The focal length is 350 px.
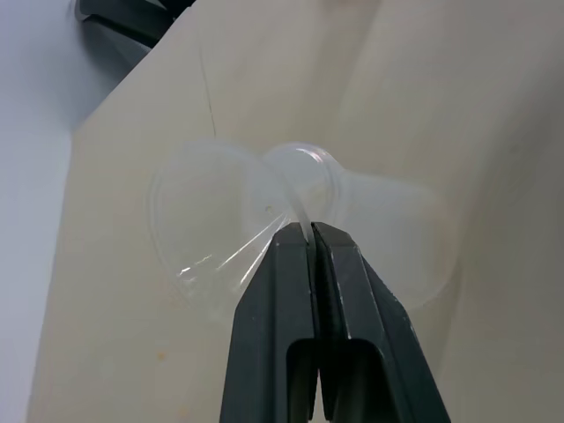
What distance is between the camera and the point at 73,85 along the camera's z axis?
33.66 inches

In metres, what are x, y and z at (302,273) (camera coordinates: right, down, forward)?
(0.004, 0.012, 0.068)

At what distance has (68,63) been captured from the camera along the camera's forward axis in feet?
2.791

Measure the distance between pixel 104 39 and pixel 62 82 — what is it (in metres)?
0.161

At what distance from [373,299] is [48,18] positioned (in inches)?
41.85

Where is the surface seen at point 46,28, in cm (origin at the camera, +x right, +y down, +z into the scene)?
(-56.3, -44.3, 81.6)

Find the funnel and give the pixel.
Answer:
[208, 231]

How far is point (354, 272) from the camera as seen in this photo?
0.068 meters

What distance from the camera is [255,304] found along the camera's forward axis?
0.214 ft

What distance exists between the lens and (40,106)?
80.0 centimetres

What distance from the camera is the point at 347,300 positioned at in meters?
0.063

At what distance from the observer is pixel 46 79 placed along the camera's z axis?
0.818 m

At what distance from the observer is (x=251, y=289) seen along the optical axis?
0.068 metres
